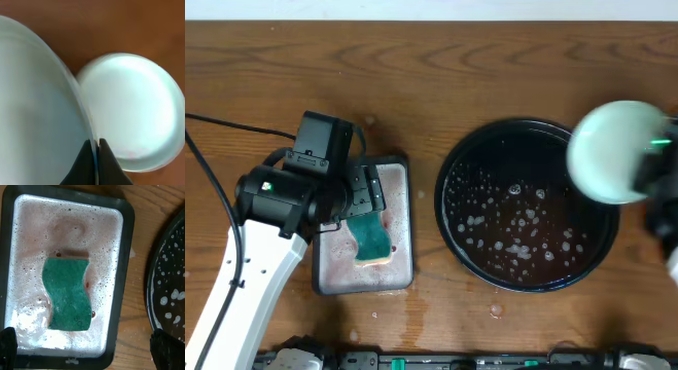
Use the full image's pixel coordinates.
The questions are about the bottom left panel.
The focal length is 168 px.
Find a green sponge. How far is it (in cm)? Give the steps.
Pixel: (68, 294)
Edge pixels: (64, 259), (69, 331)
Apparent span = √((69 − 64)² + (331 − 259)²) = 72 px
Actual span ≈ 11.2 cm
Distance = focal length × actual span / apparent span = 168 × 11.2 / 72 = 26.1 cm
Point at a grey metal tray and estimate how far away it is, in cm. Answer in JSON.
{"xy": [68, 232], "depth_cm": 26.7}
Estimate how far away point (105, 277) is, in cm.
28.2
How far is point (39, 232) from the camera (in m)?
0.260
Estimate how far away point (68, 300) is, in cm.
25.8
